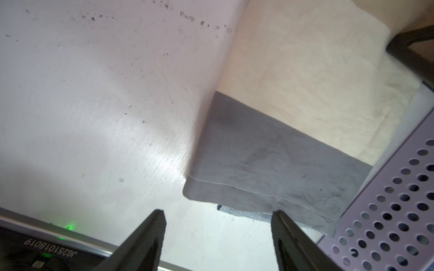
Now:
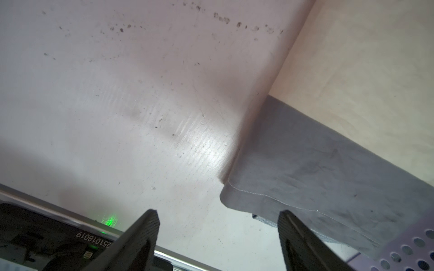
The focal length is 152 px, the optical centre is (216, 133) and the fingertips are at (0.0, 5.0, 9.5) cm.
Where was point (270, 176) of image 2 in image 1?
[226, 164]
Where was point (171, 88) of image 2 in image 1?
[141, 76]
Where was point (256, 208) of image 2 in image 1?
[218, 197]
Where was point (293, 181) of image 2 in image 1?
[248, 167]
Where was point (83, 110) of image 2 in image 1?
[46, 95]
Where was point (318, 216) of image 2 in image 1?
[277, 200]
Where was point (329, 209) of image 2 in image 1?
[285, 192]
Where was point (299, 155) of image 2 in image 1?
[249, 143]
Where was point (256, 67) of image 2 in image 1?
[218, 60]
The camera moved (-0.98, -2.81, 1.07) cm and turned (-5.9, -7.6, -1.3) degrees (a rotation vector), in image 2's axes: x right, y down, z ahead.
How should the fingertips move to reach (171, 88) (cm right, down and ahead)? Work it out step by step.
Same point in image 1: (141, 76)
Lens distortion: small
Without the rotation = (141, 76) rotated by (5.9, 7.6, 1.3) degrees = (163, 60)
Disparity in y = 60 − 88 = -28 px
Pixels from centre = 60 − 133 = -73 px
Depth = (focal length × move down − pixels from centre × move ahead) ÷ disparity = (152 × (-2.81) − (-73) × 1.07) ÷ (-28) = (-427.12 − (-78.11)) ÷ (-28) = -349.01 ÷ (-28) = 12.5 cm
Right of the camera ≈ -3.8 cm
Down from the camera ≈ -3.4 cm
Offset = (right, down, depth) − fingertips = (-3.8, -3.4, 12.5) − (0.0, 5.0, 9.5) = (-3.8, -8.4, 3.0) cm
Between the fingers? no
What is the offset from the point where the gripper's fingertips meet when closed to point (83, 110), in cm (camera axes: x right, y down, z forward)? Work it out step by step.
Same point in image 1: (46, 95)
Lens distortion: small
Without the rotation = (46, 95) rotated by (5.9, 7.6, 1.3) degrees = (83, 80)
Disparity in y = 80 − 110 = -30 px
Pixels from centre = 80 − 133 = -53 px
Depth = (focal length × move down − pixels from centre × move ahead) ÷ disparity = (152 × (-2.81) − (-53) × 1.07) ÷ (-30) = (-427.12 − (-56.71)) ÷ (-30) = -370.41 ÷ (-30) = 12.3 cm
Right of the camera ≈ -10.9 cm
Down from the camera ≈ -1.7 cm
Offset = (right, down, depth) − fingertips = (-10.9, -1.7, 12.3) − (0.0, 5.0, 9.5) = (-10.9, -6.7, 2.8) cm
Between the fingers? no
